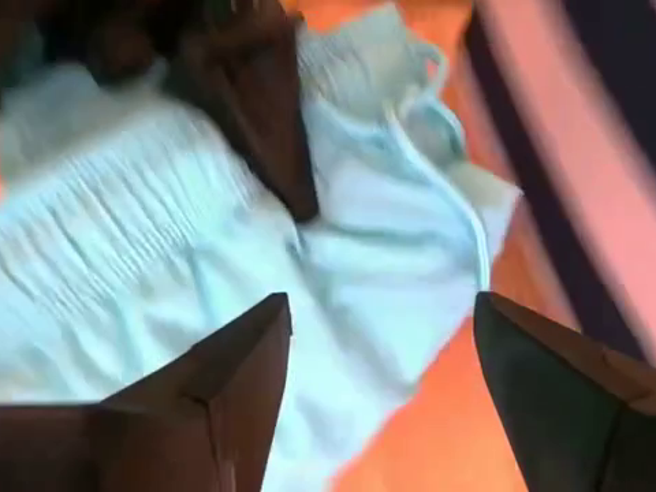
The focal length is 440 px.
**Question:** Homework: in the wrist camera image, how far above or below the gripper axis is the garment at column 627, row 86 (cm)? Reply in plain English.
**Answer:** 5.3cm up in the tool frame.

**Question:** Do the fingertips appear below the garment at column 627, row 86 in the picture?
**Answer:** Yes.

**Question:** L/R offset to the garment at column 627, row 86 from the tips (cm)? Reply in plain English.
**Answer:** It comes to 14.6cm to the right.

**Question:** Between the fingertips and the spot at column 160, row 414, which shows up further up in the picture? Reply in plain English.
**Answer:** The fingertips are further up in the picture.

